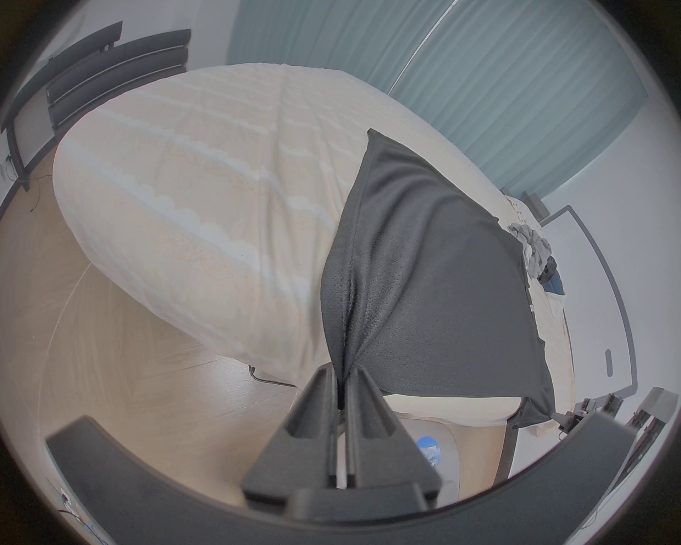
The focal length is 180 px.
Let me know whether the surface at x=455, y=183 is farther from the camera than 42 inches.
No

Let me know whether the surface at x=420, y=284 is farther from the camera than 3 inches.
Yes

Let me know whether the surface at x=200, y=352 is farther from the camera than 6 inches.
Yes

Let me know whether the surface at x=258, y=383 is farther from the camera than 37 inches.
No

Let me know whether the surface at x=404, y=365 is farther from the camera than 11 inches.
No

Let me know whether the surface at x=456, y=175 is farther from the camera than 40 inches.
No

